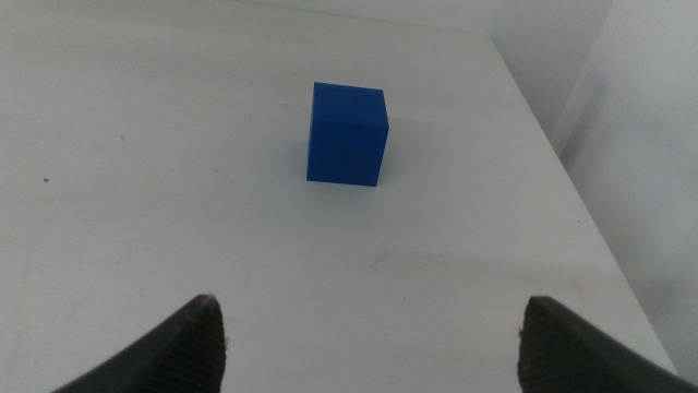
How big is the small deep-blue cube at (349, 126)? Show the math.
Actual size ≈ 7.0 cm
Edges: (344, 184), (353, 86)
Size in pixels = √((353 - 344)² + (184 - 86)²) = 98 px
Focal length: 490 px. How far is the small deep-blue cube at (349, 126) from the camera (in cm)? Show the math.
Depth = focal length × actual size / size in pixels = 490 × 7.0 / 98 = 35.0 cm
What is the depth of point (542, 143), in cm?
44.4
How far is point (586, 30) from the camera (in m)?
0.626
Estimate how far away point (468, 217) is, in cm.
34.4
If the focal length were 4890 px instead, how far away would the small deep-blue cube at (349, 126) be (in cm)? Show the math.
Depth = focal length × actual size / size in pixels = 4890 × 7.0 / 98 = 349.3 cm
